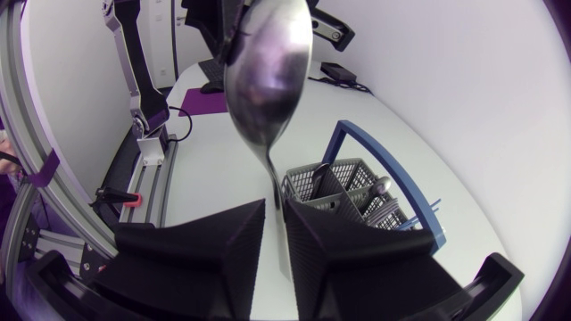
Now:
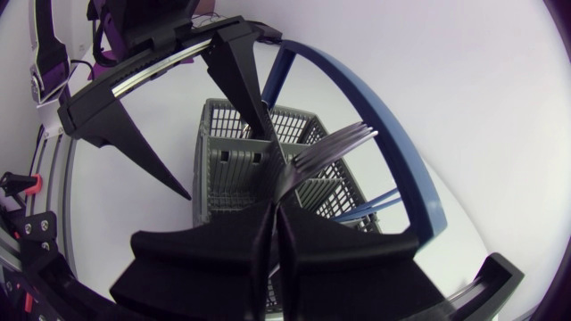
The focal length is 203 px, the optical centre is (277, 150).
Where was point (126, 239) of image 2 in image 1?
hidden
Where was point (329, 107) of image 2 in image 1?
[395, 156]
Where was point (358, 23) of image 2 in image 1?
[423, 67]
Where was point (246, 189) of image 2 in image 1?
hidden
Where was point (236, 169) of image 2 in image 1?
hidden
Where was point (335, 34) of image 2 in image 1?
[404, 78]
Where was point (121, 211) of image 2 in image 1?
hidden
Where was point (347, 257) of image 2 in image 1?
on the gripper
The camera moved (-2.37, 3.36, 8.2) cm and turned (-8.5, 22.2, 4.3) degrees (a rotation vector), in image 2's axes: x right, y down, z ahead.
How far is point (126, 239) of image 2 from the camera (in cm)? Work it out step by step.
In image 1: hidden, so can't triangulate
Depth ≈ 18.4 cm
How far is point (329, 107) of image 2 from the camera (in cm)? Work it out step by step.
In image 1: (395, 156)
Lens distortion: too large to triangulate
Depth ≈ 57.7 cm
